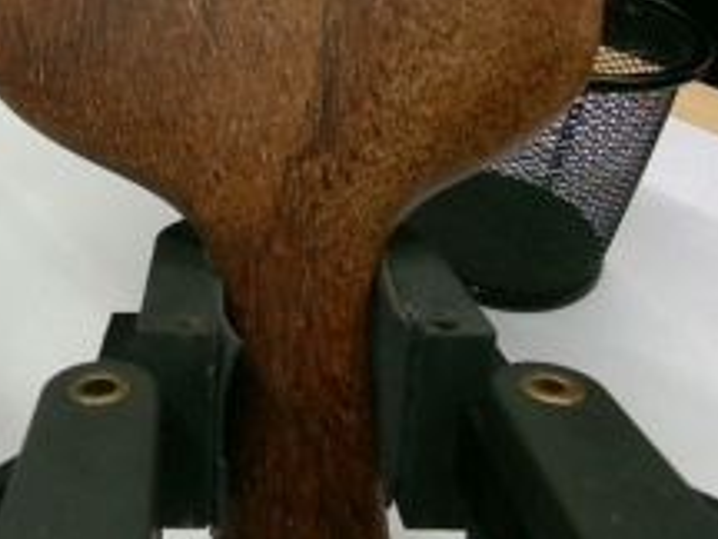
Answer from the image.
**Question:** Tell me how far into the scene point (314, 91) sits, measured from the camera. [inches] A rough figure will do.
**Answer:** 3 in

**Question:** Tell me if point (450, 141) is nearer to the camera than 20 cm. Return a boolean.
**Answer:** true

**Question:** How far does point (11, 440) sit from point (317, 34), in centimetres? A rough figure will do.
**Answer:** 18 cm

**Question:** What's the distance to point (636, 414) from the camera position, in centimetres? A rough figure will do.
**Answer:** 26 cm

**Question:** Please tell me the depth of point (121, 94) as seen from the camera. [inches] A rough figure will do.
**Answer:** 3 in

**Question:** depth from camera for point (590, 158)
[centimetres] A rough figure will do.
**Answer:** 24 cm

